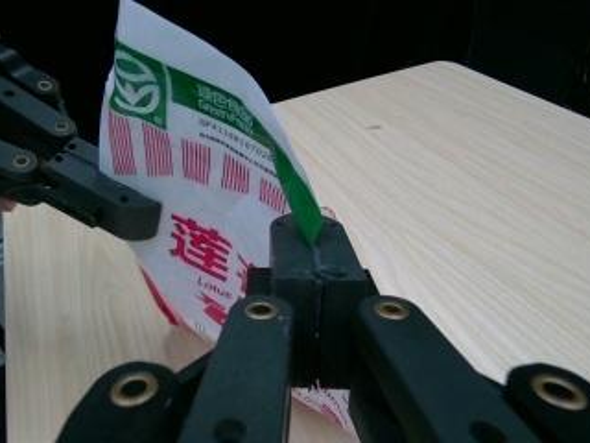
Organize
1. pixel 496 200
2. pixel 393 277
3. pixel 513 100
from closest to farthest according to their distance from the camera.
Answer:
pixel 393 277, pixel 496 200, pixel 513 100

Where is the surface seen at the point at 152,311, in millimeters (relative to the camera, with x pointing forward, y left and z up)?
(270, 99, -62)

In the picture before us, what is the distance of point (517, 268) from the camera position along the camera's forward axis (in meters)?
0.30

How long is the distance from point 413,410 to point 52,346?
0.879ft

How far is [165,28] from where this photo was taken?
11.5 centimetres

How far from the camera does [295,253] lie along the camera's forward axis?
8.9cm

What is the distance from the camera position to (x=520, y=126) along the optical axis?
45.4 centimetres

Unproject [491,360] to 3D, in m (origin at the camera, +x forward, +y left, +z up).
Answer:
(0.248, -0.117, -0.084)

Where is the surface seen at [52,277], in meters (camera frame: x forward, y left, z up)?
(0.290, 0.184, -0.043)

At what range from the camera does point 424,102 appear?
497mm

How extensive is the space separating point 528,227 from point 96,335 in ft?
1.10

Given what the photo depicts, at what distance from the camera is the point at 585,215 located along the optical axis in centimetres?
34.7

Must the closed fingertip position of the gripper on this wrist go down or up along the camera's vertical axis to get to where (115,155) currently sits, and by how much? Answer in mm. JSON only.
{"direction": "up", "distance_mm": 32}

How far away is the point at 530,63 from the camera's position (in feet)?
4.35

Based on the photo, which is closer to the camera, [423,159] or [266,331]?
[266,331]

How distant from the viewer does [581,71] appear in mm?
1407

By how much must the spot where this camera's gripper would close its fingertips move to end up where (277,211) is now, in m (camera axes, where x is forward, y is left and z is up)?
(0.007, 0.007, 0.009)

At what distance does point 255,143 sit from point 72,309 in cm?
22.1

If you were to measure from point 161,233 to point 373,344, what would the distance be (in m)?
0.12

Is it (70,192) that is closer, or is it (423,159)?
(70,192)

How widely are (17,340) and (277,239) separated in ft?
0.82

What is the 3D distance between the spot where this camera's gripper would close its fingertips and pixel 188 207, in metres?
0.06

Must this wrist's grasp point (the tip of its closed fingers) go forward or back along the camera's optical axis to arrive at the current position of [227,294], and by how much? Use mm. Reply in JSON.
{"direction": "forward", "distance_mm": 55}

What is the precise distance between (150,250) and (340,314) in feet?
0.40

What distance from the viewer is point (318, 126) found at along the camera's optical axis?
17.98 inches

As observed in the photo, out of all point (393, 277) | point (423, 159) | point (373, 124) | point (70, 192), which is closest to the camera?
point (70, 192)

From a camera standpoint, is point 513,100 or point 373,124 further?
point 513,100
